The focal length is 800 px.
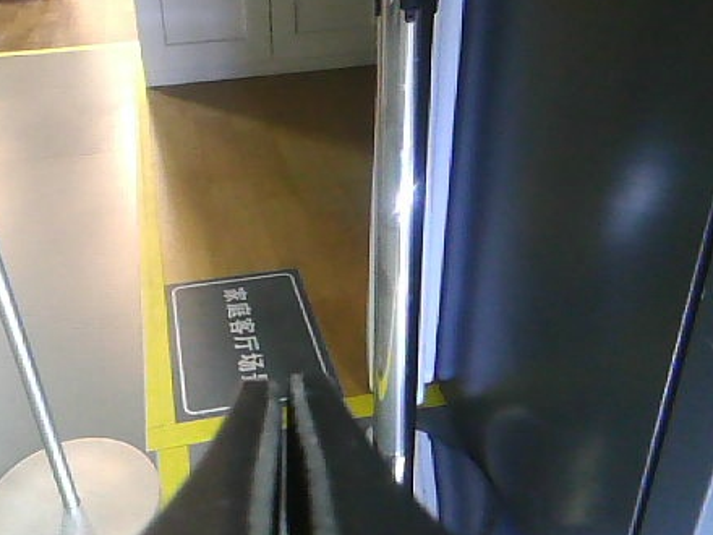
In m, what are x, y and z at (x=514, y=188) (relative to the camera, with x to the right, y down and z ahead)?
(0.198, -0.100, 1.031)

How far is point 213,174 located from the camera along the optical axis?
2.291m

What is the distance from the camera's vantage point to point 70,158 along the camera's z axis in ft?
7.751

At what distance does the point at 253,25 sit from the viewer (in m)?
2.916

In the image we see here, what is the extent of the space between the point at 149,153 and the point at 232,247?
64.0 centimetres

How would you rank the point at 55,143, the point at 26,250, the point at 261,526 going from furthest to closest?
the point at 55,143 > the point at 26,250 > the point at 261,526

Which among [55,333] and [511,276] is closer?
[511,276]

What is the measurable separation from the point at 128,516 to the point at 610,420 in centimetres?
71.0

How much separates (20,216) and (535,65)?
1578 mm

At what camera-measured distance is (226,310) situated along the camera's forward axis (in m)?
1.725

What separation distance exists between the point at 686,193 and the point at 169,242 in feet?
4.778

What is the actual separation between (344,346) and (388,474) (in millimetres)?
1551

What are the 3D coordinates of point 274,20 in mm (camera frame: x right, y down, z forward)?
(-305, -926, 2936)

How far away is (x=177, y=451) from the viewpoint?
4.497ft

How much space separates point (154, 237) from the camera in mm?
1983

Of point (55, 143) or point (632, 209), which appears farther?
point (55, 143)

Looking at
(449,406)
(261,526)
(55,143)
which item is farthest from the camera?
(55,143)

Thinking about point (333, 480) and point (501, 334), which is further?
point (501, 334)

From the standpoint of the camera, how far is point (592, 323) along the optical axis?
89.6cm

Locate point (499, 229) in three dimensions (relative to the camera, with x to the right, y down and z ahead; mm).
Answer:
(191, -52, 1092)

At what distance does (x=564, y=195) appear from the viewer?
35.87 inches

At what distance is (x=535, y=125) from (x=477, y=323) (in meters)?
0.372

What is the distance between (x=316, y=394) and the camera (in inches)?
4.44
